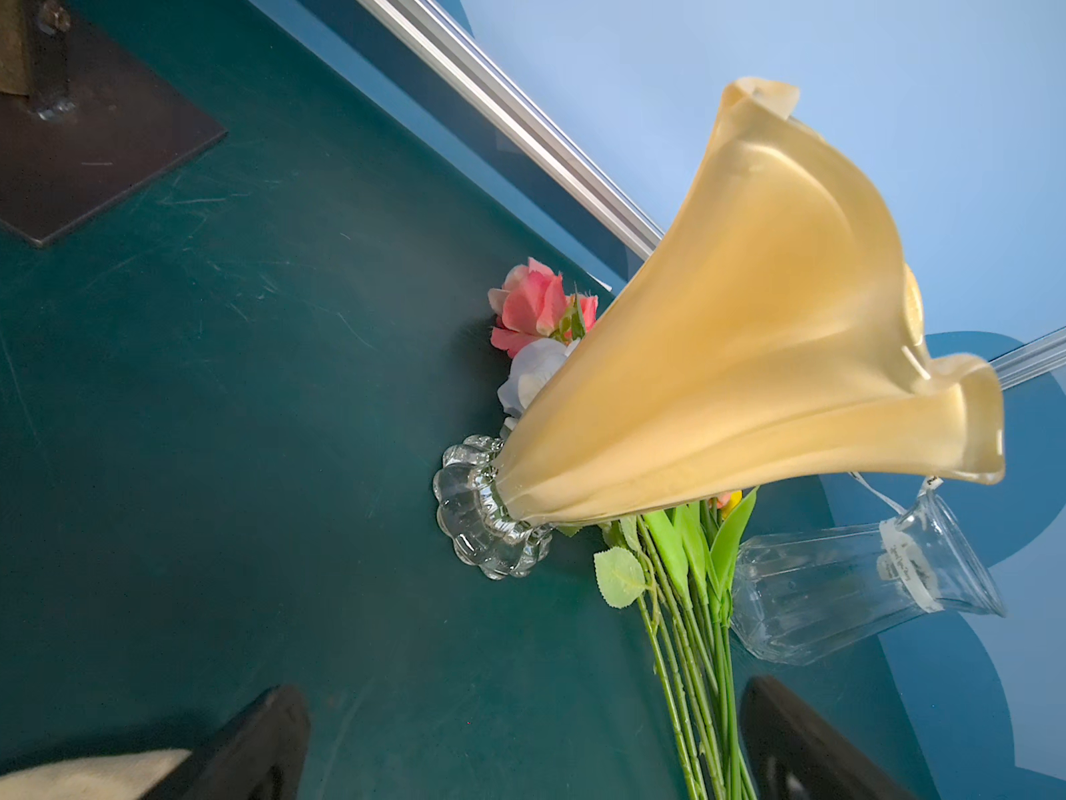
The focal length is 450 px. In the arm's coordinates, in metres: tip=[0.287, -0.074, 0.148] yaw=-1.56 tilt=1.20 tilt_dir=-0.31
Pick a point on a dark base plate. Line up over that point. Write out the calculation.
Dark base plate: pixel (38, 173)
Where the gripper would land: (316, 719)
Offset right in the image: about -0.170 m
Offset up in the image: about 0.185 m
Image right, in the arm's axes = (cos(yaw), sin(yaw)) = (cos(-1.56), sin(-1.56)) = (0.011, -1.000)
Image up, in the arm's axes = (-sin(yaw), cos(yaw)) = (1.000, 0.011)
Move = offset right * image right + offset up * image up = -0.170 * (0.011, -1.000) + 0.185 * (1.000, 0.011) = (0.183, 0.172) m
Goal = tip + move = (0.287, -0.074) + (0.183, 0.172) = (0.470, 0.098) m
Length of the move = sqrt(0.183^2 + 0.172^2) = 0.251 m
Lined up to begin with (within 0.02 m)? 0.251 >= 0.02, so no
